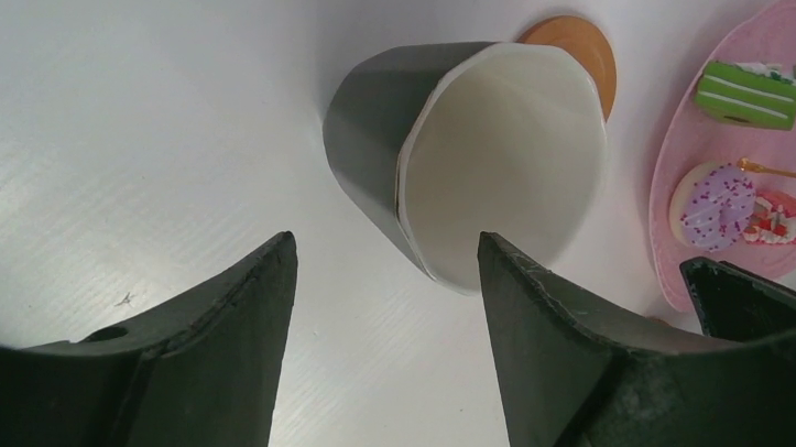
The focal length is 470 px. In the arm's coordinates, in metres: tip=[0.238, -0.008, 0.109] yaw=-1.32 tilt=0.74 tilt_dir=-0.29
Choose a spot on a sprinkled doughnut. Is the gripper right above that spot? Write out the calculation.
Sprinkled doughnut: at (711, 206)
Going straight down, the gripper lands at: (387, 243)
Error right in the picture ≈ 0.283 m
Error up in the picture ≈ -0.045 m, ignoring height (the point only appears above the landing spot because of the viewpoint)
Picture right, in the arm's axes = (cos(yaw), sin(yaw)) = (cos(-1.32), sin(-1.32)) = (0.248, -0.969)
Picture up, in the arm's axes = (-sin(yaw), cos(yaw)) = (0.969, 0.248)
Move = error right × picture right + error up × picture up = 0.283 × (0.248, -0.969) + (-0.045) × (0.969, 0.248) = (0.027, -0.285) m
Goal = tip + move = (0.238, -0.008) + (0.027, -0.285) = (0.265, -0.293) m
Distance to move = √(0.027² + (-0.285)²) = 0.286 m
Lined up (within 0.02 m)? 0.286 ≥ 0.02, so no
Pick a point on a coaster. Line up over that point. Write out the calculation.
Coaster: at (569, 33)
Going straight down, the gripper lands at: (387, 243)
Error right in the picture ≈ 0.160 m
Error up in the picture ≈ 0.070 m
Picture right, in the arm's axes = (cos(yaw), sin(yaw)) = (cos(-1.32), sin(-1.32)) = (0.248, -0.969)
Picture up, in the arm's axes = (-sin(yaw), cos(yaw)) = (0.969, 0.248)
Move = error right × picture right + error up × picture up = 0.160 × (0.248, -0.969) + 0.070 × (0.969, 0.248) = (0.108, -0.138) m
Goal = tip + move = (0.238, -0.008) + (0.108, -0.138) = (0.346, -0.146) m
Distance to move = √(0.108² + (-0.138)²) = 0.175 m
Lined up to begin with (within 0.02 m)? 0.175 ≥ 0.02, so no
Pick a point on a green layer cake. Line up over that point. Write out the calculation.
Green layer cake: at (748, 96)
Going straight down, the gripper lands at: (387, 243)
Error right in the picture ≈ 0.294 m
Error up in the picture ≈ 0.032 m
Picture right, in the arm's axes = (cos(yaw), sin(yaw)) = (cos(-1.32), sin(-1.32)) = (0.248, -0.969)
Picture up, in the arm's axes = (-sin(yaw), cos(yaw)) = (0.969, 0.248)
Move = error right × picture right + error up × picture up = 0.294 × (0.248, -0.969) + 0.032 × (0.969, 0.248) = (0.104, -0.277) m
Goal = tip + move = (0.238, -0.008) + (0.104, -0.277) = (0.342, -0.285) m
Distance to move = √(0.104² + (-0.277)²) = 0.296 m
Lined up to begin with (within 0.02 m)? 0.296 ≥ 0.02, so no
